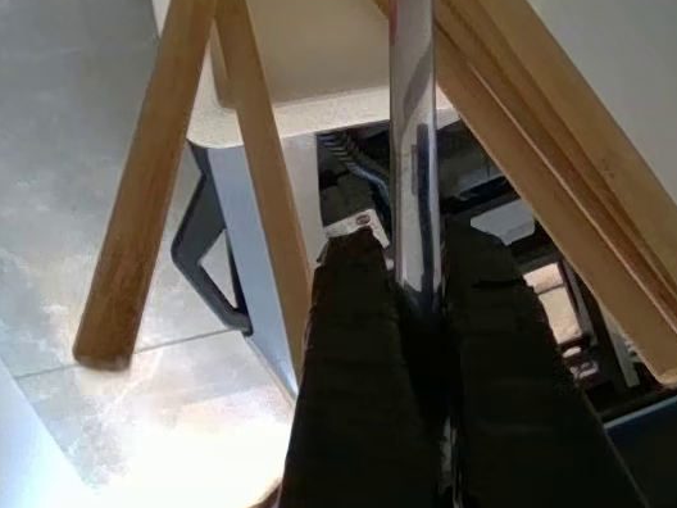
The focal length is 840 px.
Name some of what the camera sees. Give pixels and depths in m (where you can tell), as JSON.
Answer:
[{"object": "silver spoon", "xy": [413, 76]}, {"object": "white utensil cup", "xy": [296, 63], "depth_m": 0.181}, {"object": "wooden chopsticks", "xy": [554, 193]}]

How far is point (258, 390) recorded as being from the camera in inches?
51.60

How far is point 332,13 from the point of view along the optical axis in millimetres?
179

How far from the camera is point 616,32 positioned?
0.21 meters

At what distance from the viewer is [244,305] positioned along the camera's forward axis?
81.1 cm

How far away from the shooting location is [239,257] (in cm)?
72.1

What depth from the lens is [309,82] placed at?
18.2cm
